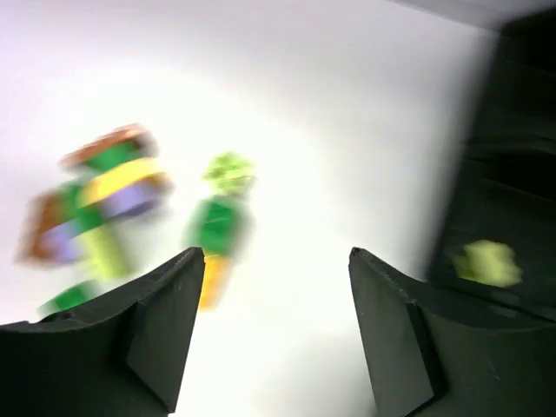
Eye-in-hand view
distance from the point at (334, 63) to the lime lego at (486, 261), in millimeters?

About 222 millimetres, straight-line.

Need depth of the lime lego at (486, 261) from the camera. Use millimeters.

Estimated at 271 millimetres.

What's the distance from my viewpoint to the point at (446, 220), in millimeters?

Close to 296 millimetres.

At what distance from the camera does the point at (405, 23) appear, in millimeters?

334 millimetres or so.

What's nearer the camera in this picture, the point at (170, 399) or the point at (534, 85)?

The point at (170, 399), by the look of it.

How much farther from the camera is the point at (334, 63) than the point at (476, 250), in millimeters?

Looks like 57 millimetres.

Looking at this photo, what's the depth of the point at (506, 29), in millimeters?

Looks like 320 millimetres.

